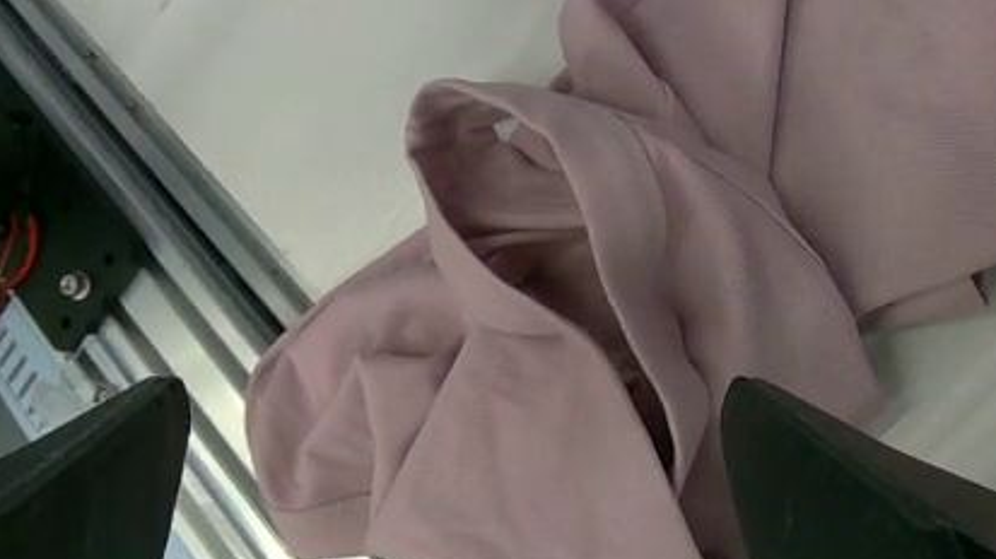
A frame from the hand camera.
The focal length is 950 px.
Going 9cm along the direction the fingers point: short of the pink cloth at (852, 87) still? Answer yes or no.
yes
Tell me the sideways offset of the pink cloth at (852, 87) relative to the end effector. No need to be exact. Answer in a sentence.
Relative to the jaws, the side-to-side position of the pink cloth at (852, 87) is 13cm right.
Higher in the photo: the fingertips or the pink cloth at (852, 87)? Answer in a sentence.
The pink cloth at (852, 87) is higher in the photo.
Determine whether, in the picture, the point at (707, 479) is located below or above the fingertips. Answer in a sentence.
In the picture, the point at (707, 479) is below the fingertips.
